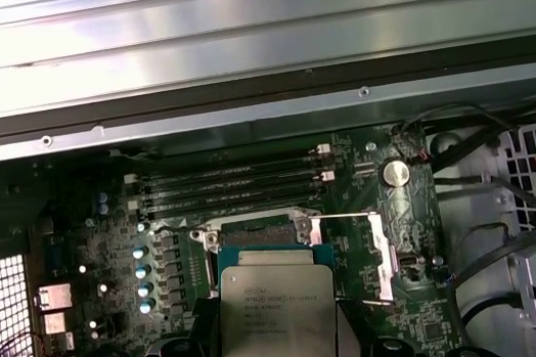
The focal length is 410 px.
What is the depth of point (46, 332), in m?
0.283
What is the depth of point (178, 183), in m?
0.318
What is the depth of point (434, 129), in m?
0.334
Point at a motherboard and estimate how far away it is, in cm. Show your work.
Position in the image: (146, 222)
Edges: (43, 243), (443, 242)
Size in the image = sqrt((443 - 43)^2 + (243 - 242)^2) = 400 px
Real size: about 30.7 cm
Depth = focal length * real size / size in the image = 410 * 30.7 / 400 = 31.5 cm
